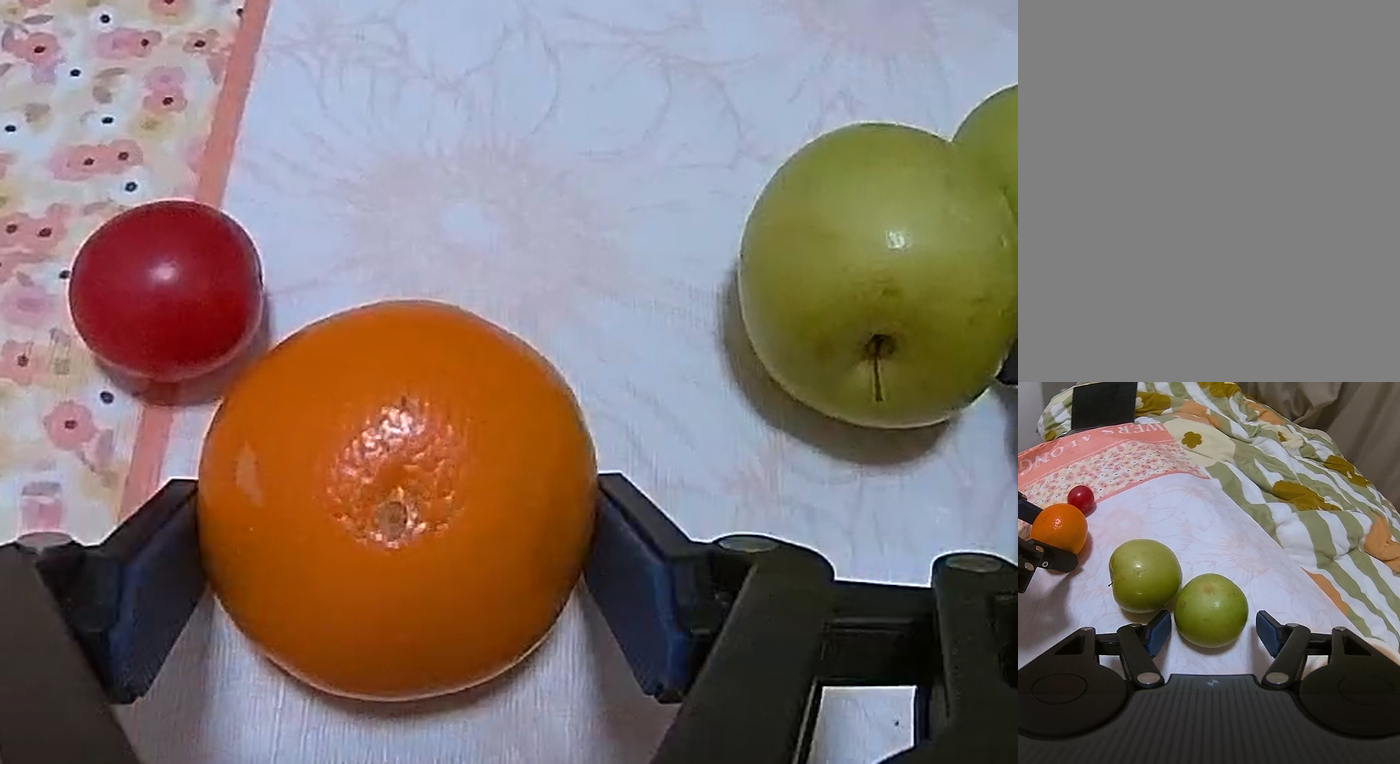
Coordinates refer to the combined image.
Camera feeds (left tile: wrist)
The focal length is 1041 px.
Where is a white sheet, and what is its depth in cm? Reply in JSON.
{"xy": [609, 78], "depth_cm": 22.7}
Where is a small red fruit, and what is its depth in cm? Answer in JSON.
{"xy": [167, 289], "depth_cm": 16.7}
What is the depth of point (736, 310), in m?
0.199
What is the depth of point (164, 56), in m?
0.221
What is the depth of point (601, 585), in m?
0.136
